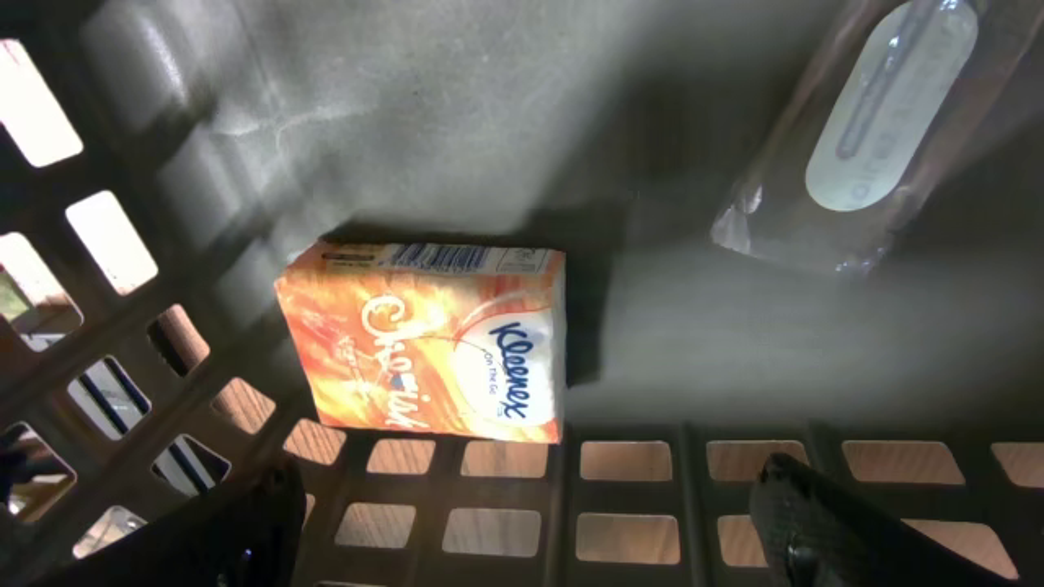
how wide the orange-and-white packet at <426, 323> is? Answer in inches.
Best guess: 2.9 inches.

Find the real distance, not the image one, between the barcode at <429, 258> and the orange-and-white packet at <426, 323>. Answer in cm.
Roughly 1.9 centimeters.

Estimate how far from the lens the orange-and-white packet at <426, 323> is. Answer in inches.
Close to 5.3 inches.

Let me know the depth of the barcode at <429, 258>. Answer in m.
The barcode at <429, 258> sits about 0.142 meters away.

